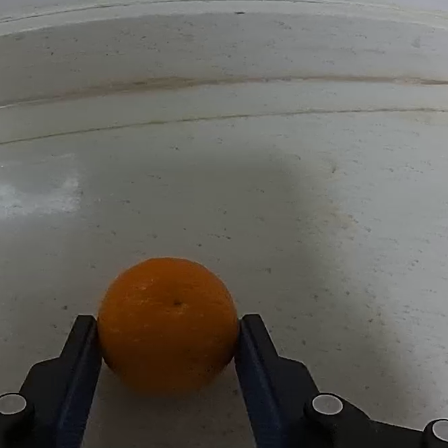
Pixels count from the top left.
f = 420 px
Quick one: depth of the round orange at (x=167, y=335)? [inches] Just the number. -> 4
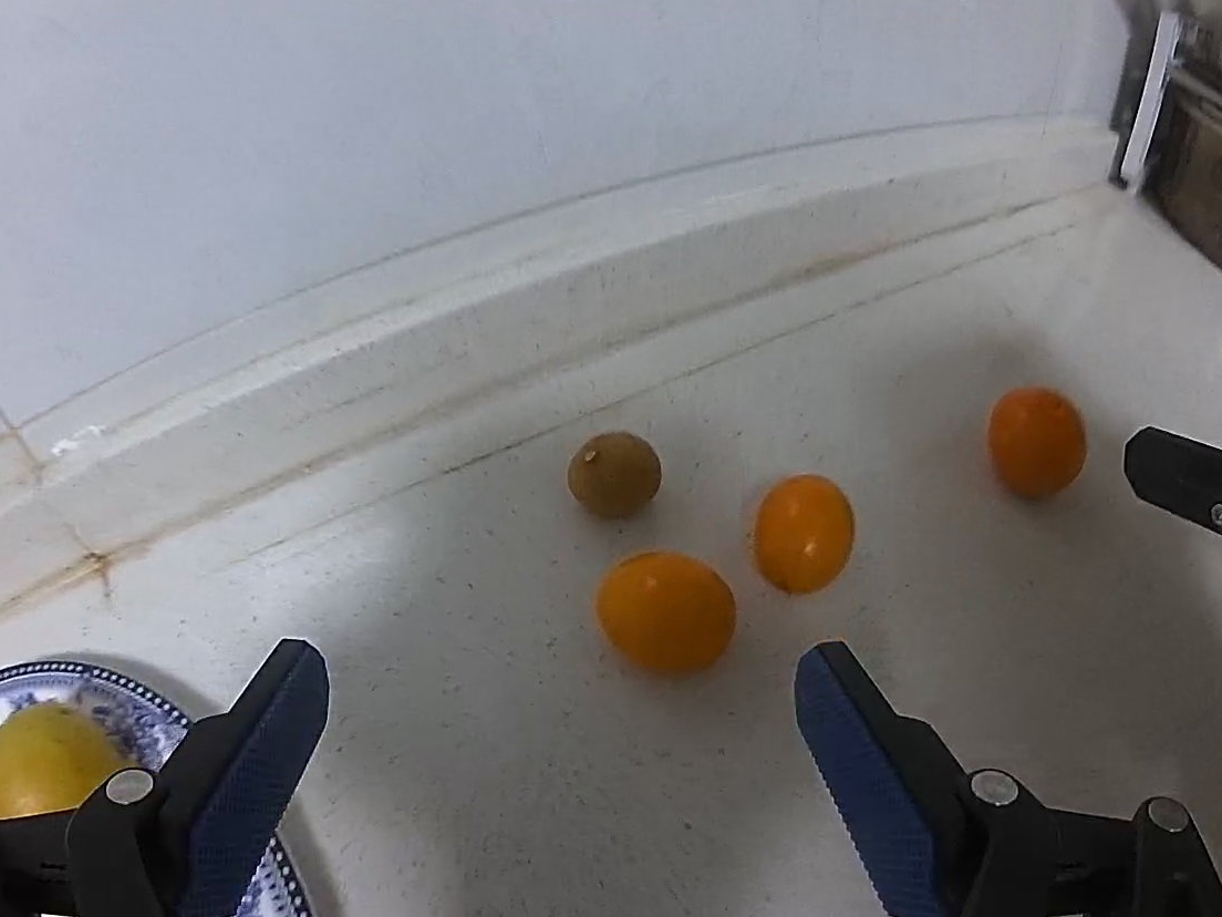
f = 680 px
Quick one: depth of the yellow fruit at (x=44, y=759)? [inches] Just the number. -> 5
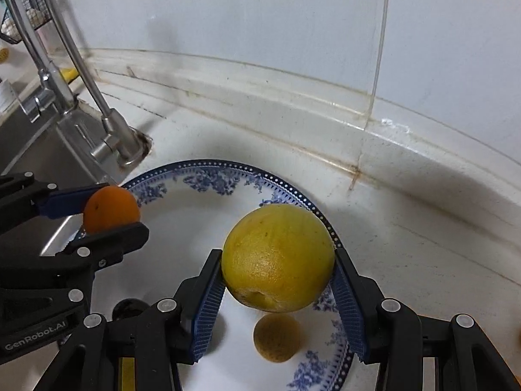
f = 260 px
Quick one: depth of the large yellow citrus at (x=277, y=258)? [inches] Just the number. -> 3
